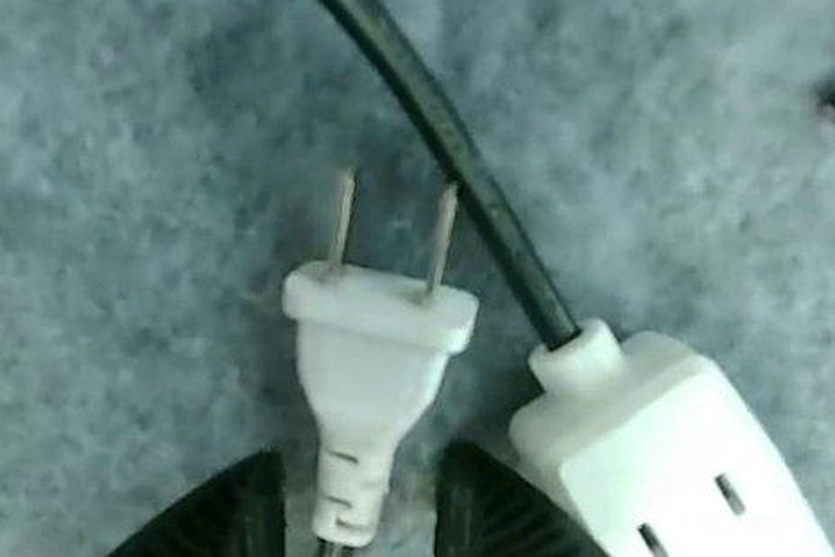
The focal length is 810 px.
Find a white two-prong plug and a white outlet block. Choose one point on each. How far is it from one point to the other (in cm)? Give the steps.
White two-prong plug: pixel (373, 360), depth ≈ 9.7 cm
White outlet block: pixel (687, 495), depth ≈ 10.1 cm
Gap across the image ≈ 4.3 cm
Depth gap = 10.1 − 9.7 = 0.4 cm
Distance = √(gap across the image² + depth gap²) = √(4.3² + 0.4²) = 4.3 cm
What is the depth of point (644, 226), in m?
0.111
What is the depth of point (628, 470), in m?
0.100
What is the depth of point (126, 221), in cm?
10.6
